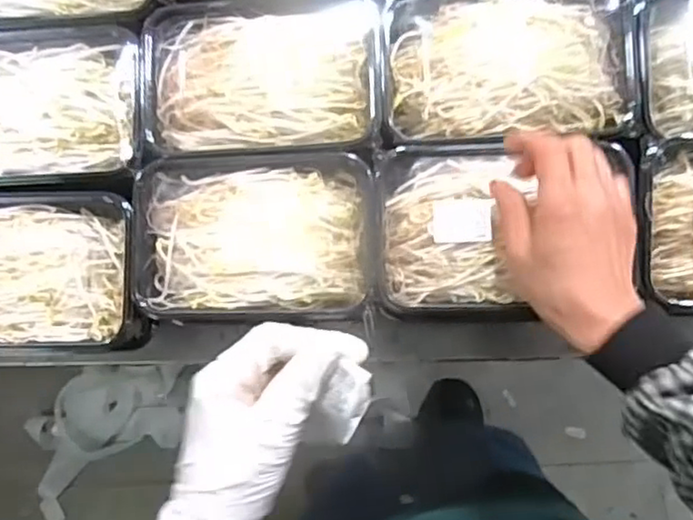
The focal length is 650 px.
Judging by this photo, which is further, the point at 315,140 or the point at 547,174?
the point at 315,140

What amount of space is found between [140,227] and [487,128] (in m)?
0.27

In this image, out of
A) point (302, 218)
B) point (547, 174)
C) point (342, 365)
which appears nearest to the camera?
point (342, 365)

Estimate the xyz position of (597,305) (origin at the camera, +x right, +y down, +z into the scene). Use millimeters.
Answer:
(149, 28, 407)

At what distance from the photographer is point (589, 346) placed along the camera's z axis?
400 millimetres

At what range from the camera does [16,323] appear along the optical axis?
0.48m

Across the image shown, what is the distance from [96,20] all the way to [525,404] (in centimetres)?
110.0

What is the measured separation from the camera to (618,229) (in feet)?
1.40

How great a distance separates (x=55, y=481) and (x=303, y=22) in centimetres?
119.9

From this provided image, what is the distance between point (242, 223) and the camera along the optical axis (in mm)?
490

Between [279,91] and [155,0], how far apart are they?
12.6cm

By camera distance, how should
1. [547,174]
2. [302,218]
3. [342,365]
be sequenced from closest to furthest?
[342,365] < [547,174] < [302,218]

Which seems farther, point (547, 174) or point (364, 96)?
point (364, 96)

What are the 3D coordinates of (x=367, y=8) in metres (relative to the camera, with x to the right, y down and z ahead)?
(0.014, -0.189, 0.517)

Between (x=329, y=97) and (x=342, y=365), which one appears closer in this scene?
(x=342, y=365)

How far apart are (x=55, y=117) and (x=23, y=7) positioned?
9.8 centimetres

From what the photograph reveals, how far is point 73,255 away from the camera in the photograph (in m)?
0.49

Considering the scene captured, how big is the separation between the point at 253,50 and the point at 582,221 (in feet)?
0.90

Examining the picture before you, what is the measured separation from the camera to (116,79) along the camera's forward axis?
526 millimetres

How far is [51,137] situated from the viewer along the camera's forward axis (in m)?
0.52

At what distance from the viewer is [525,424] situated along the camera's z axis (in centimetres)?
133.8

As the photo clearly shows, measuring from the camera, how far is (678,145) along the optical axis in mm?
504

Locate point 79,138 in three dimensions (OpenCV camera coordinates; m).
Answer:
(-0.215, -0.097, 0.518)
